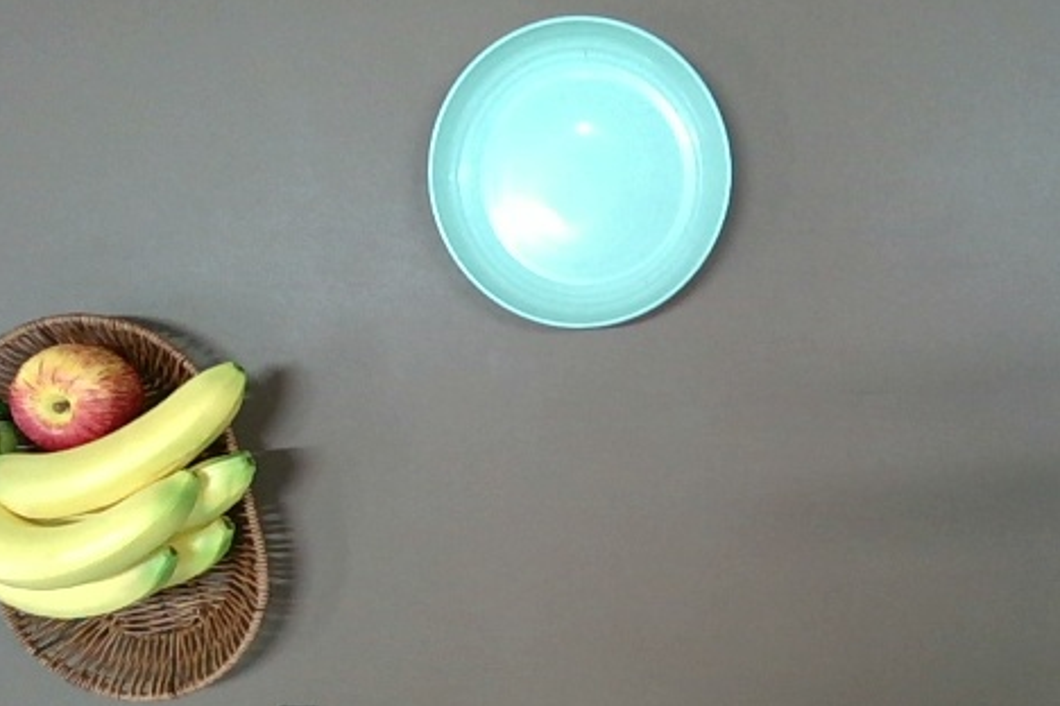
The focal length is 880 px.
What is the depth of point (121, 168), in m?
0.60
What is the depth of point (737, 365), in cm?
61.2
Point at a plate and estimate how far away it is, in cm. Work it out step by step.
Pixel: (580, 143)
Opposite edges: (579, 16), (579, 326)
Apparent span = 326 - 16 = 310 px
Real span ≈ 19.8 cm
Distance = focal length × real span / apparent span = 880 × 19.8 / 310 = 56.2 cm
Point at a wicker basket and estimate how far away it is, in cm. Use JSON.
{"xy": [168, 646], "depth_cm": 64.5}
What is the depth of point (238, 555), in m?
0.62
